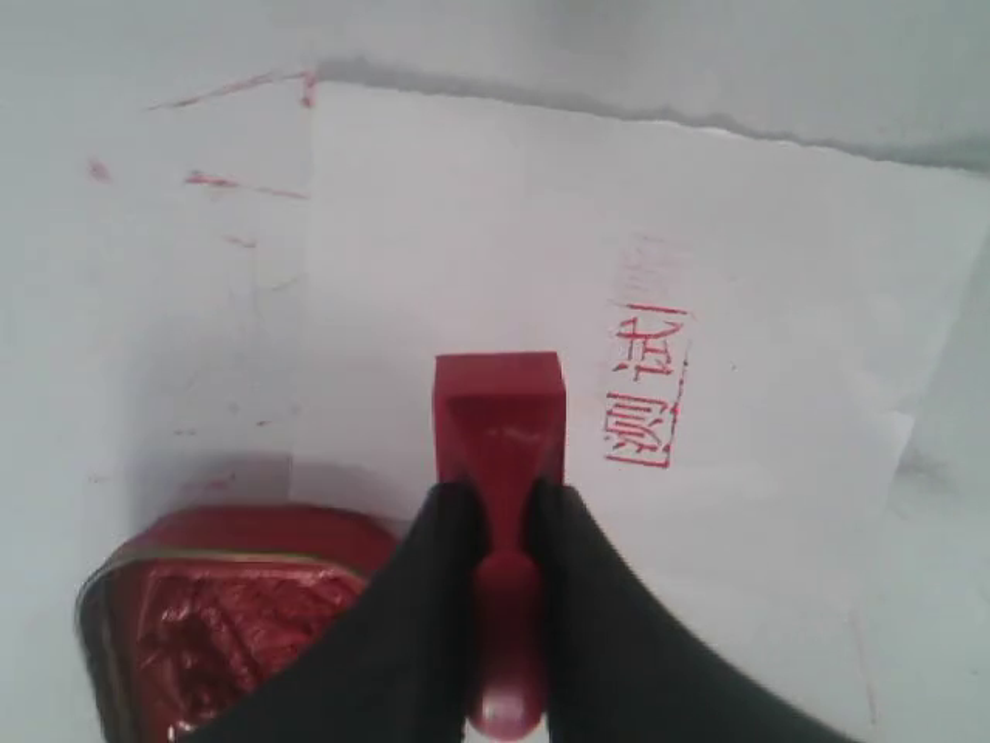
**how wide would u say the red stamp @ (652, 336) is
Give it in cm.**
1.8 centimeters

**The red stamp @ (652, 336): how long? Give it in cm.**
4.1 centimeters

**I want to know how far the red stamp @ (652, 336) is from the camera. Give it in cm.**
18.1 centimeters

